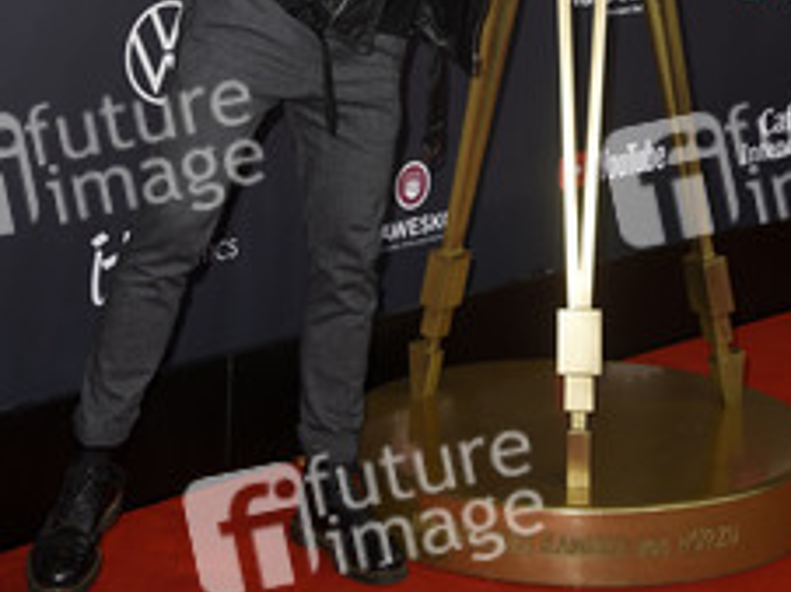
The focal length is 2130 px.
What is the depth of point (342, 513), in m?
3.47
